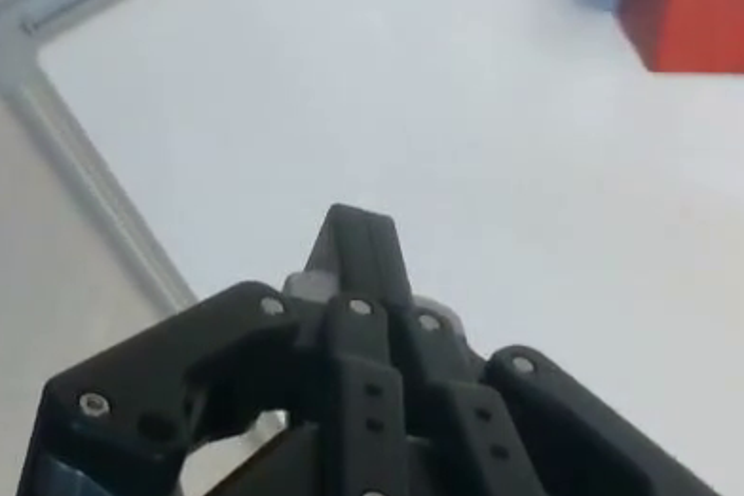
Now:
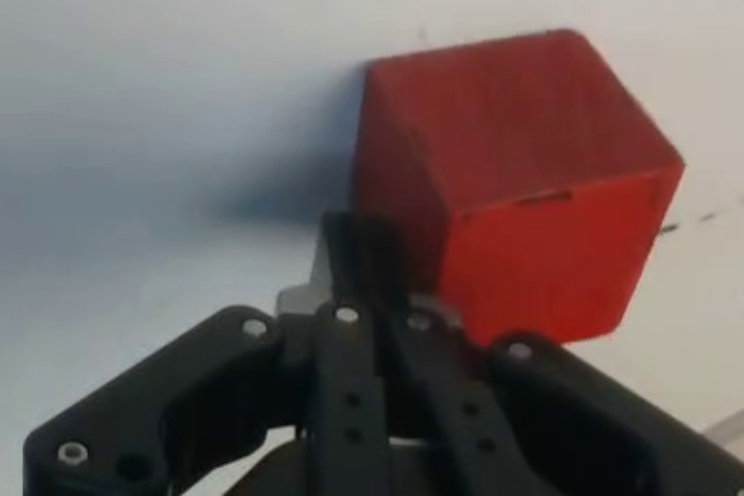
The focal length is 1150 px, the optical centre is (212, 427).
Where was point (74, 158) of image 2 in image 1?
out of view
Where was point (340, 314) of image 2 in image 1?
moved
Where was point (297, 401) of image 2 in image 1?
moved
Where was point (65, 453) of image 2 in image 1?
moved
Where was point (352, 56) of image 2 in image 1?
out of view
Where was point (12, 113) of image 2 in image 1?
out of view
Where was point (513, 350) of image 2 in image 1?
moved
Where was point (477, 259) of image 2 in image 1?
out of view
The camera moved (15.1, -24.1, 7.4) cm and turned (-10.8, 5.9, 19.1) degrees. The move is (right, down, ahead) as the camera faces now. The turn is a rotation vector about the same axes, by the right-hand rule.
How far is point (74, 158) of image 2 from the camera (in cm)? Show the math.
Same point in image 1: out of view, so can't triangulate
Depth by eye ≈ 25.4 cm
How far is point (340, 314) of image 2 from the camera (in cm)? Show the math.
Same point in image 1: it moved, so can't triangulate
Depth by eye ≈ 19.4 cm
